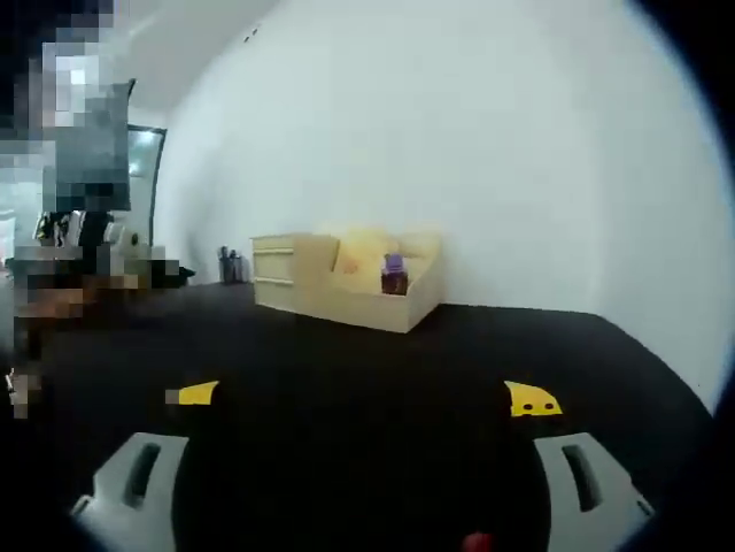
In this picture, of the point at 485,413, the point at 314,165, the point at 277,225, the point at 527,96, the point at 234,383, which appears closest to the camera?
the point at 485,413

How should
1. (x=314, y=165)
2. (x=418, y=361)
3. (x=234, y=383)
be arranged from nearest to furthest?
(x=234, y=383)
(x=418, y=361)
(x=314, y=165)

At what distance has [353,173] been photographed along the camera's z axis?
58.6 centimetres

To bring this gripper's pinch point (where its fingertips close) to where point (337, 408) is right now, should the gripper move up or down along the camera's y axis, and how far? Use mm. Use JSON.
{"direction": "down", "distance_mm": 44}

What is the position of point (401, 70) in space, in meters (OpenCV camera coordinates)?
(0.099, -0.545, 0.473)

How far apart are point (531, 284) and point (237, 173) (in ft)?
3.554

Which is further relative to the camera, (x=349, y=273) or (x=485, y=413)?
(x=349, y=273)

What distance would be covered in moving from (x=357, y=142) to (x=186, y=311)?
1.887ft

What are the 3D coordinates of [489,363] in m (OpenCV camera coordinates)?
(0.132, 0.093, 0.220)

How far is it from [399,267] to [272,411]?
261mm

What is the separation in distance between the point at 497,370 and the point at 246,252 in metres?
0.894

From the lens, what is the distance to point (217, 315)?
39.8 cm

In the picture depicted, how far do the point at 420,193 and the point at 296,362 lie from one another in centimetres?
43.0

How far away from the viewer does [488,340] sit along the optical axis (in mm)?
284

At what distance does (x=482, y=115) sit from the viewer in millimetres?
403

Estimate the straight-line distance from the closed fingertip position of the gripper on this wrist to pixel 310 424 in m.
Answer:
0.068

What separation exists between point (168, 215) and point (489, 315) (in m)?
2.118

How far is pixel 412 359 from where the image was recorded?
0.249m

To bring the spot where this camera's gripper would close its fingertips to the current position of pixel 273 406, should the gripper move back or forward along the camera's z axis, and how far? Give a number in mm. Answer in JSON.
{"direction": "forward", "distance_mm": 30}

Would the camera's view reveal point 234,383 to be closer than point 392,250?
Yes

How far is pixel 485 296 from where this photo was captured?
1.539 ft

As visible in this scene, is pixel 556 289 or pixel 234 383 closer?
pixel 234 383

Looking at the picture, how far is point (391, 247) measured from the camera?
480 millimetres

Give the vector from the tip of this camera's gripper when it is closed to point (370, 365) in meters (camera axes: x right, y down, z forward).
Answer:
(-0.005, 0.036, 0.111)

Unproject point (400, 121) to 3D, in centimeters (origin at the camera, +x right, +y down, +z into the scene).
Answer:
(8.7, -37.4, 50.3)

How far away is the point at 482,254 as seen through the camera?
1.511 ft

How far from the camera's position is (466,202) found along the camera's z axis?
1.511 ft
